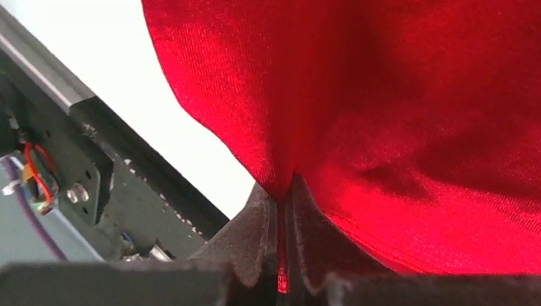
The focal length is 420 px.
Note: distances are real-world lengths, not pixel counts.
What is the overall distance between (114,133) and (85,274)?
22.2 centimetres

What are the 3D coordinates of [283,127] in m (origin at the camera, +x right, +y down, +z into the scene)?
(0.004, -0.007, 0.118)

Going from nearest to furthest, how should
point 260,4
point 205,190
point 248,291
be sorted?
point 248,291
point 260,4
point 205,190

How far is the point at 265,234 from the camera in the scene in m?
0.09

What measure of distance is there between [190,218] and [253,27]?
0.486 ft

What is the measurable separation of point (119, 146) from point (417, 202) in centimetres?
17.1

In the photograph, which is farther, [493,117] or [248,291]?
[493,117]

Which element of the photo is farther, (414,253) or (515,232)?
(414,253)

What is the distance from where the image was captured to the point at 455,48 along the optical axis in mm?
107

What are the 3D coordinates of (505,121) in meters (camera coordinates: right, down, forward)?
(0.063, -0.008, 0.109)

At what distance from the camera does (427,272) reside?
150 millimetres

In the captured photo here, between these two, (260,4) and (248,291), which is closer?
(248,291)

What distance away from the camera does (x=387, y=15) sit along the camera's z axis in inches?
4.40

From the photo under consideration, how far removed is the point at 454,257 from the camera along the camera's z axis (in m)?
0.14

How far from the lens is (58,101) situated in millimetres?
252

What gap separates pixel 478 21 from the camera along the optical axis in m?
0.10

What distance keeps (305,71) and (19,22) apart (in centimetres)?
22.0

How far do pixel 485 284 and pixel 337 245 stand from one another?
53mm

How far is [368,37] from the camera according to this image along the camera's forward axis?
0.387ft

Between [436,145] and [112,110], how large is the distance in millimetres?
183

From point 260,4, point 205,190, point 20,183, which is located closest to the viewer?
point 260,4

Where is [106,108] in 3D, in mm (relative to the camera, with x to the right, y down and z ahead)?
(-94, -26, 243)

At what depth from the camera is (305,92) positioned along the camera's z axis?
121 mm
